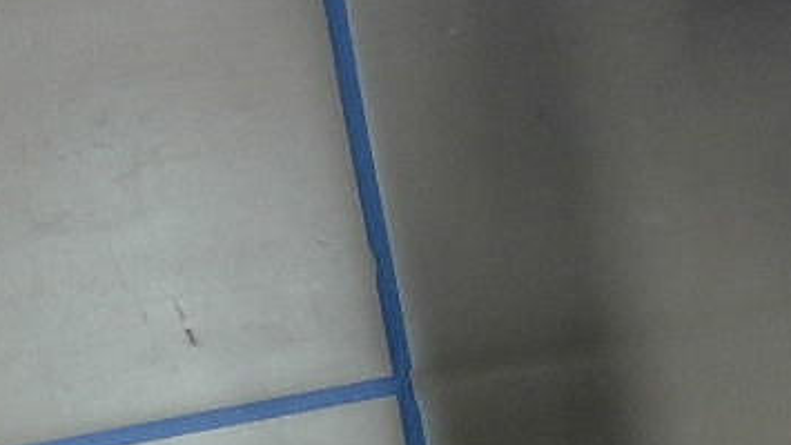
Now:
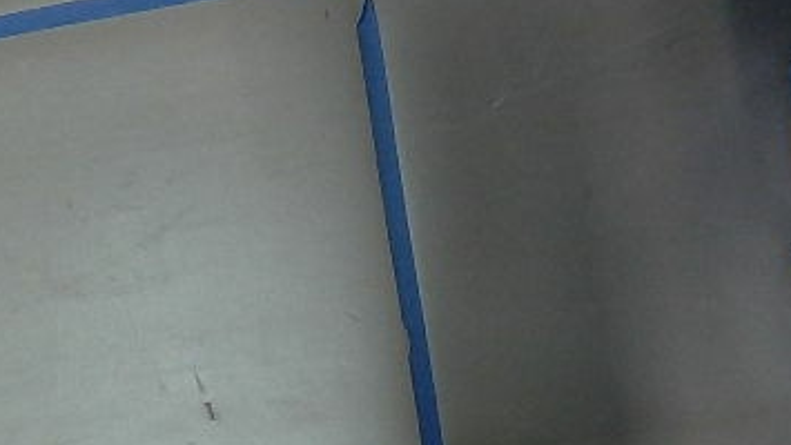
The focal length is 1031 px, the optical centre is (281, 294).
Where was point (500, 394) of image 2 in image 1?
[464, 310]
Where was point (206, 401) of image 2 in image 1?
[186, 328]
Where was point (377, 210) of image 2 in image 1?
[342, 139]
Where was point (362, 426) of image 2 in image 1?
[335, 345]
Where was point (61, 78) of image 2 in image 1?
[32, 22]
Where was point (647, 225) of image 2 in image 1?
[599, 145]
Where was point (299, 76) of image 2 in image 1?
[263, 12]
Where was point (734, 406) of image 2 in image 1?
[683, 312]
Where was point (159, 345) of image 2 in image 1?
[139, 277]
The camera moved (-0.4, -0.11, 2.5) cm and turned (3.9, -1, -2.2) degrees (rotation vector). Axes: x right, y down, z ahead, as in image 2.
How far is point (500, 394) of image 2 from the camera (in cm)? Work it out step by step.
In image 1: (464, 310)
Lens distortion: small
Corrected for the turn = (464, 310) rotated by (-3.9, 1, 2.2) degrees = (481, 388)
Shift in x = 481 - 500 = -19 px
Pixels from centre = 481 - 281 = 200 px
Depth = (focal length * move right - pixels from centre * move ahead) / shift = (1031 * (-0.4) - 200 * 2.5) / (-19) = (-412.4 - 500) / (-19) = -912.4 / (-19) = 48.0 cm
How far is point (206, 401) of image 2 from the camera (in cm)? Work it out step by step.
In image 1: (186, 328)
Lens distortion: small
Corrected for the turn = (186, 328) rotated by (-3.9, 1, 2.2) degrees = (201, 395)
Shift in y = 395 - 401 = -6 px, too small to triangulate
Estimated depth ≈ 50.1 cm
